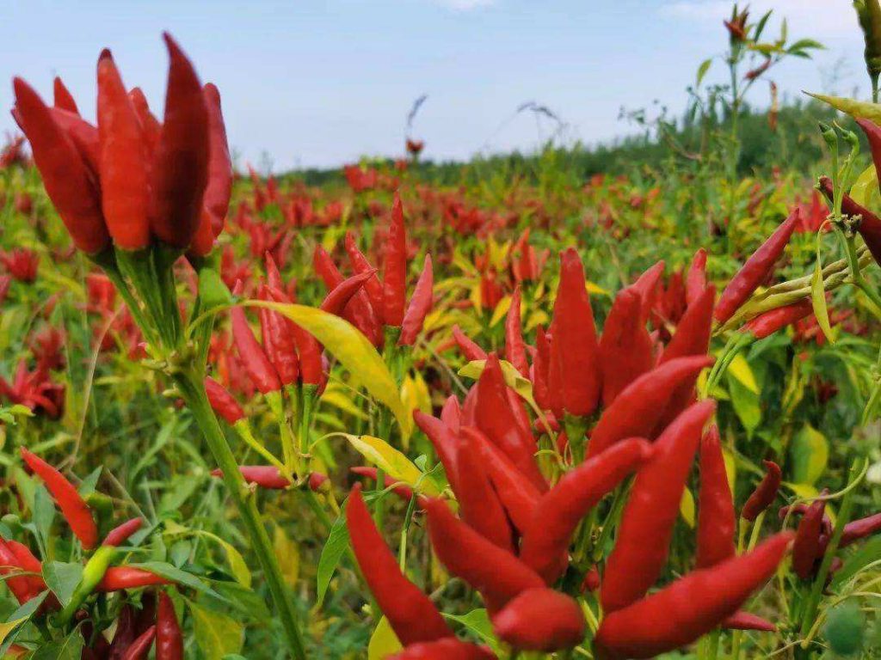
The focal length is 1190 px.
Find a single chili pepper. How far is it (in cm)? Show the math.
Location: (653, 510)
Edges: (613, 611), (697, 403)
Apparent span = sqrt((697 - 613)**2 + (611 - 403)**2) = 224 px
Real span ~ 5.0 cm
Distance = focal length * real span / apparent span = 1190 * 5.0 / 224 = 26.6 cm
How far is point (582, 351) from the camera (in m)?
0.30
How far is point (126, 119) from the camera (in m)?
0.31
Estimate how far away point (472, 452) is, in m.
0.28
